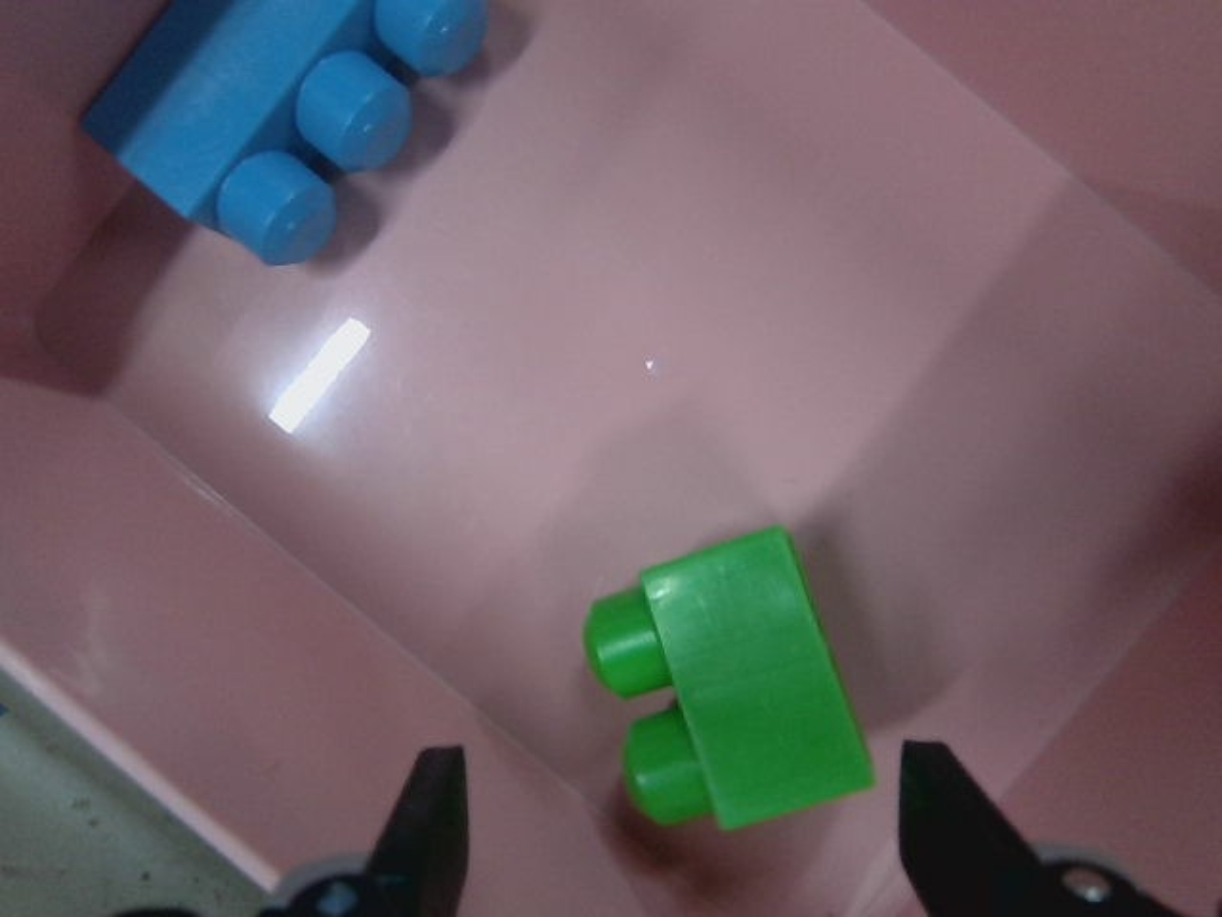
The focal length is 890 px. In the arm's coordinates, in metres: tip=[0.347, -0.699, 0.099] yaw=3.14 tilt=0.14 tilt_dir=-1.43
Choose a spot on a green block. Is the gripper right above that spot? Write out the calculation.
Green block: at (757, 744)
Spot straight below the gripper: (669, 703)
Error right in the picture ≈ 0.021 m
Error up in the picture ≈ -0.010 m
Picture right, in the arm's axes = (cos(yaw), sin(yaw)) = (cos(3.14), sin(3.14)) = (-1.000, 0.002)
Picture up, in the arm's axes = (-sin(yaw), cos(yaw)) = (-0.002, -1.000)
Move = error right × picture right + error up × picture up = 0.021 × (-1.000, 0.002) + (-0.010) × (-0.002, -1.000) = (-0.021, 0.010) m
Goal = tip + move = (0.347, -0.699) + (-0.021, 0.010) = (0.326, -0.689) m
Distance to move = √((-0.021)² + 0.010²) = 0.023 m
Lined up (within 0.02 m)? 0.023 ≥ 0.02, so no
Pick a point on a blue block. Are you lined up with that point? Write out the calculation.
Blue block: at (231, 85)
Spot straight below the gripper: (669, 703)
Error right in the picture ≈ -0.106 m
Error up in the picture ≈ 0.157 m
Picture right, in the arm's axes = (cos(yaw), sin(yaw)) = (cos(3.14), sin(3.14)) = (-1.000, 0.002)
Picture up, in the arm's axes = (-sin(yaw), cos(yaw)) = (-0.002, -1.000)
Move = error right × picture right + error up × picture up = -0.106 × (-1.000, 0.002) + 0.157 × (-0.002, -1.000) = (0.106, -0.157) m
Goal = tip + move = (0.347, -0.699) + (0.106, -0.157) = (0.453, -0.856) m
Distance to move = √(0.106² + (-0.157)²) = 0.189 m
Lined up (within 0.02 m)? 0.189 ≥ 0.02, so no
